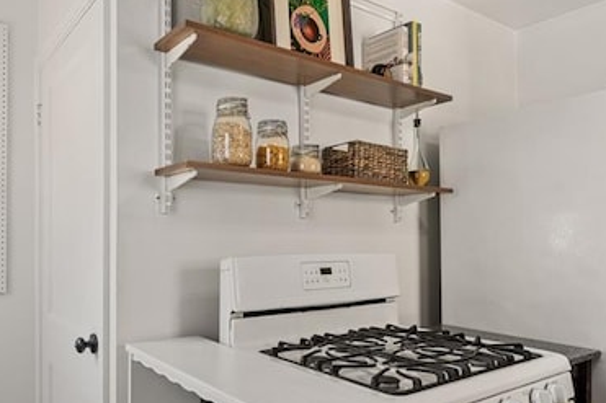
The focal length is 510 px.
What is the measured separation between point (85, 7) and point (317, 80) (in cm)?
88

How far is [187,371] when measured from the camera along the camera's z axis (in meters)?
1.20

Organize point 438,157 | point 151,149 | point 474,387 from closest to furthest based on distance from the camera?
1. point 474,387
2. point 151,149
3. point 438,157

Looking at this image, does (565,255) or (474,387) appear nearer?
(474,387)

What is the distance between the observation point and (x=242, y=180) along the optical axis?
1.72 metres

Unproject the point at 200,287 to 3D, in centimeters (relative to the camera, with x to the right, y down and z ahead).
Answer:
(-34, 29, 164)

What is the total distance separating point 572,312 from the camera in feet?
6.48

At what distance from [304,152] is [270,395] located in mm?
911

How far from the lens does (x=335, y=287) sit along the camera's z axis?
5.90 ft

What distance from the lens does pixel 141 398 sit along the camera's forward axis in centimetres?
143

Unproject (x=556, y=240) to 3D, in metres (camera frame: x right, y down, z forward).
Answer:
(0.91, 0.15, 2.03)

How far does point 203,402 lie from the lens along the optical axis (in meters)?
1.55

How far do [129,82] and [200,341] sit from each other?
832 millimetres

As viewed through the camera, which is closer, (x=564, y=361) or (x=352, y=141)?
(x=564, y=361)

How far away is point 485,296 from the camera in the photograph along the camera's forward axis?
7.22ft

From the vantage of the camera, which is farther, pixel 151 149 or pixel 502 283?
pixel 502 283

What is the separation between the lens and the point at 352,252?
6.95ft

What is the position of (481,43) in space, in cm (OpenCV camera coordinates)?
(90, -82, 287)

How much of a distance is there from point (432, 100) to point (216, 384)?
62.1 inches

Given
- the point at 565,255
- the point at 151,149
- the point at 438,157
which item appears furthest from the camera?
the point at 438,157

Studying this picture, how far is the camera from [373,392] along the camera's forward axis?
1144 millimetres

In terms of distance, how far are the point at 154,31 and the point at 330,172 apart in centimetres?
80

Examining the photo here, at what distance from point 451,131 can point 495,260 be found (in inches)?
23.1
